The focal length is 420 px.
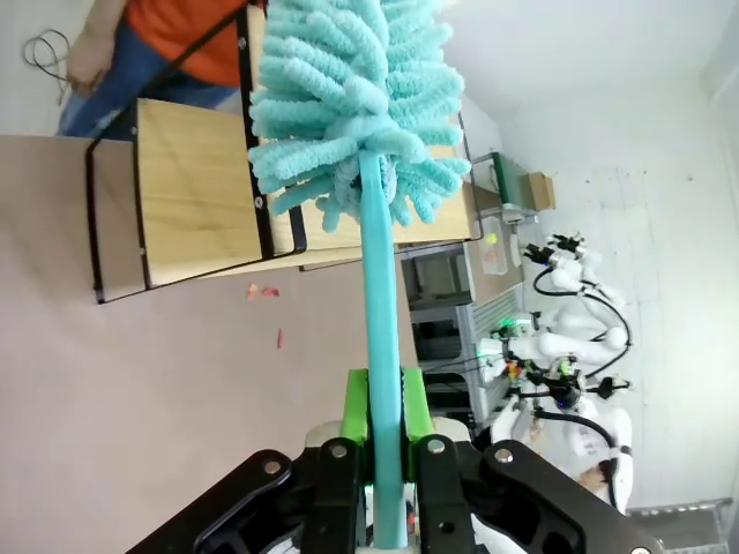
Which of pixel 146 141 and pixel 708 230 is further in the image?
pixel 708 230

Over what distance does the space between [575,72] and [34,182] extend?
3.249m

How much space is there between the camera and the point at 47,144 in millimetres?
399

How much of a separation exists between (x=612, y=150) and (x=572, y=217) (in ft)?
2.230

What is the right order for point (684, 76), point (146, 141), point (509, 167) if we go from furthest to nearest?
point (684, 76) → point (509, 167) → point (146, 141)

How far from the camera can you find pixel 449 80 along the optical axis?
151 millimetres

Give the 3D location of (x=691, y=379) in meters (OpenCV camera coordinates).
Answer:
(2.717, 0.812, 2.753)

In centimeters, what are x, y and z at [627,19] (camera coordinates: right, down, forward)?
(149.5, -154.0, 175.5)

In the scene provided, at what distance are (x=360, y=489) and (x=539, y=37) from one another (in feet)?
9.198

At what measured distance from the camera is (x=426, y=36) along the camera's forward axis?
0.496 ft

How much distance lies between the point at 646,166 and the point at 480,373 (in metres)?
2.342

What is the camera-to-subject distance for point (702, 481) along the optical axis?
266.3 centimetres

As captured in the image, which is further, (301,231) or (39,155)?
(39,155)

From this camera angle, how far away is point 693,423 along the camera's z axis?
2.741 metres

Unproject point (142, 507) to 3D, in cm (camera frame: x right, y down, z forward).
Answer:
(-30.5, 29.9, 44.6)

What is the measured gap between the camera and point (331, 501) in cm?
8.5

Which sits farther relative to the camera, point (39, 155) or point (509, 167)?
point (509, 167)

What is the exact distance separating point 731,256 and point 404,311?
122.93 inches

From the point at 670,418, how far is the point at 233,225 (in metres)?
3.883

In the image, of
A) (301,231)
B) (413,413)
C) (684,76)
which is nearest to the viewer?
(413,413)

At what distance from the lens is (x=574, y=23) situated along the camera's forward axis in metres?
1.934

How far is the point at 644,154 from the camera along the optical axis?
9.142ft

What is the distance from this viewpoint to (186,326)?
1.852 ft
